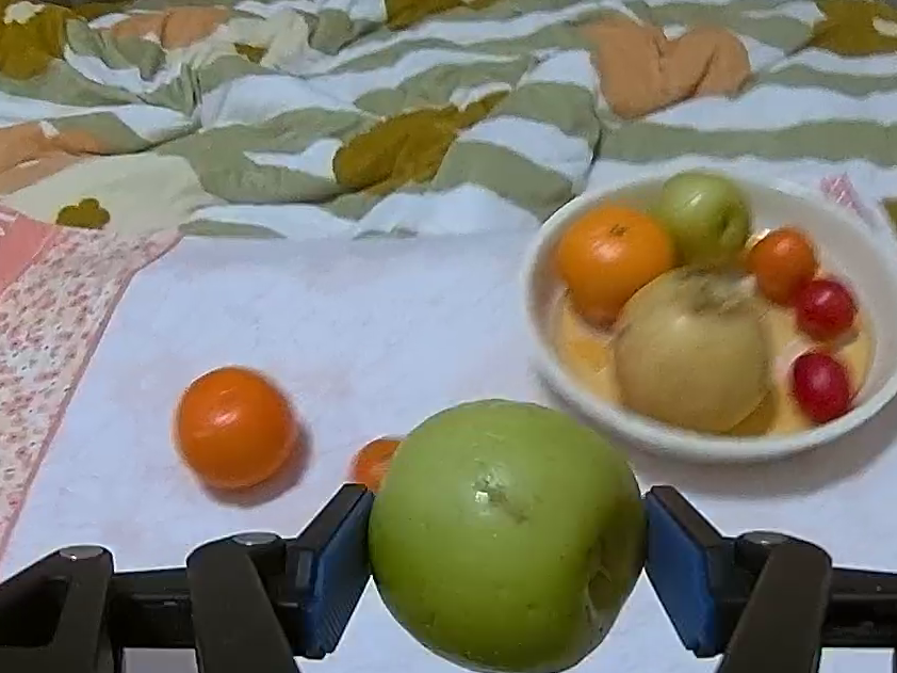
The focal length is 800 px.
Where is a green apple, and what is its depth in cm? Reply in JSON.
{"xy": [506, 525], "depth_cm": 11.4}
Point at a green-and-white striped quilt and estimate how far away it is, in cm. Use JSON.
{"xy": [211, 111], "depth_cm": 100.0}
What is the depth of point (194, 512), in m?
0.346
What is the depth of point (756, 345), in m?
0.320
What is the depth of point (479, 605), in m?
0.112
